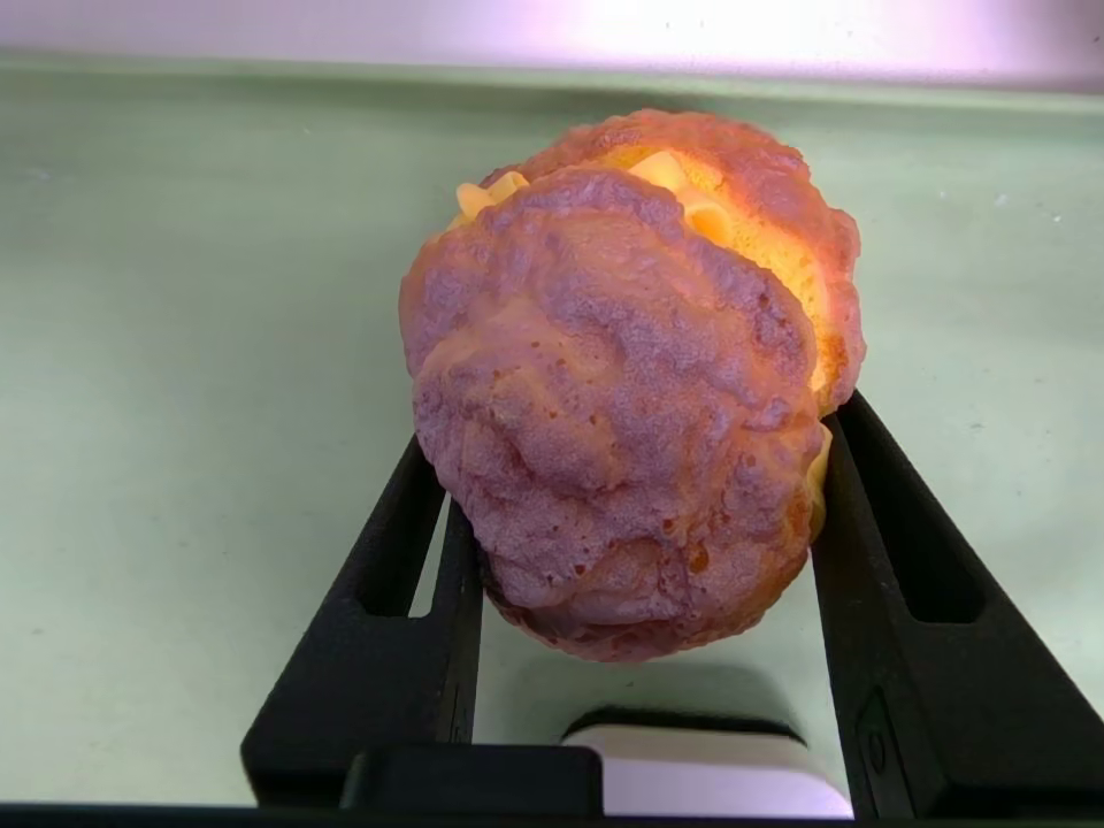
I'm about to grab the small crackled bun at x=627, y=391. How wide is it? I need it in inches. 2.6
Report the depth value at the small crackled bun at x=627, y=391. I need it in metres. 0.095
